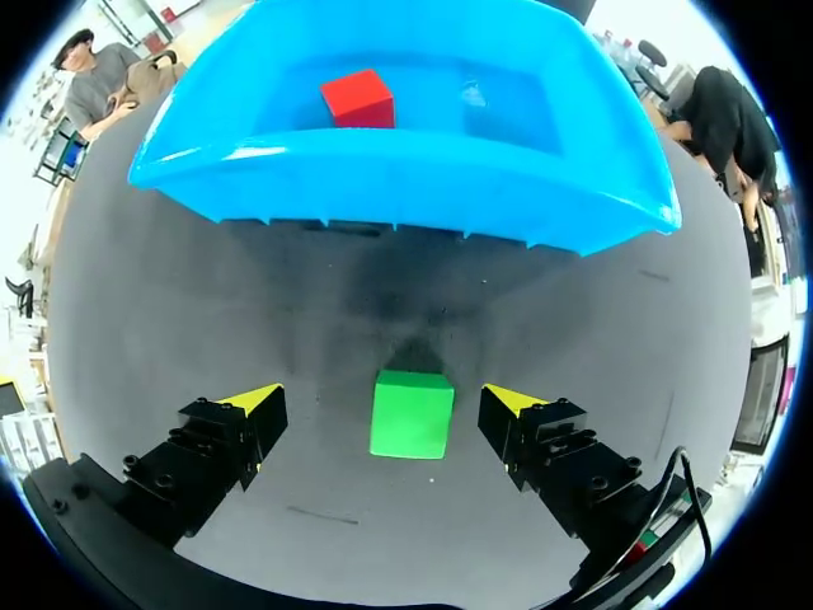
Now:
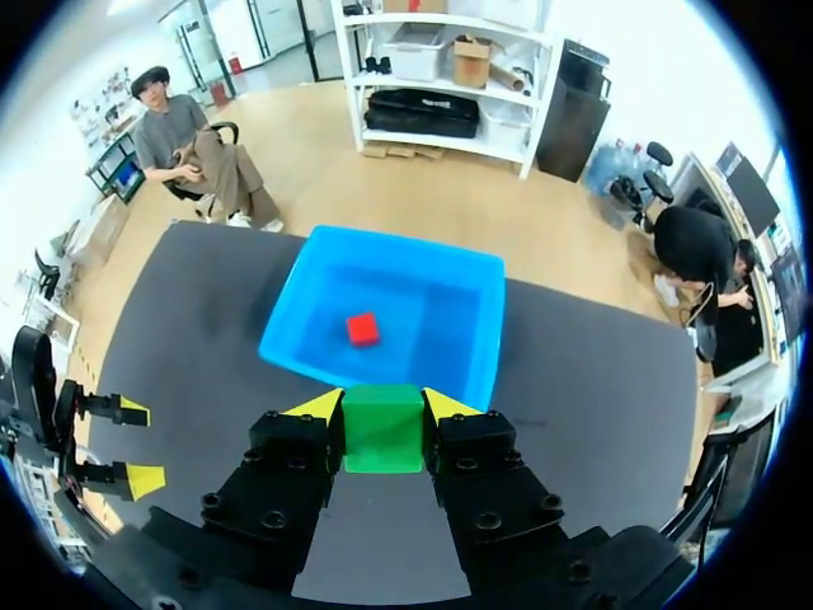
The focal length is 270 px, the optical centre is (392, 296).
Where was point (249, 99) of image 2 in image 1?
[187, 36]
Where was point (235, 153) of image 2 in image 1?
[173, 71]
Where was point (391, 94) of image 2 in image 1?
out of view
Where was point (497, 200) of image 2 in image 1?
hidden
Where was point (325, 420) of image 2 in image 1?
on the gripper
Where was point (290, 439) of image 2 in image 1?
on the gripper
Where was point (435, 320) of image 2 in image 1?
[485, 100]
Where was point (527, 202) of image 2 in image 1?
hidden
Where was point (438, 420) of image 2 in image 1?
on the gripper
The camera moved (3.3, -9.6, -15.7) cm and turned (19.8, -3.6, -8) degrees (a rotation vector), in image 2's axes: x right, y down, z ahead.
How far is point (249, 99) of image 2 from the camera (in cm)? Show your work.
Same point in image 1: (187, 36)
Lens distortion: too large to triangulate
Estimated depth: about 252.8 cm
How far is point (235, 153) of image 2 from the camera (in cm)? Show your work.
Same point in image 1: (173, 71)
Lens distortion: too large to triangulate
Estimated depth: about 98.0 cm
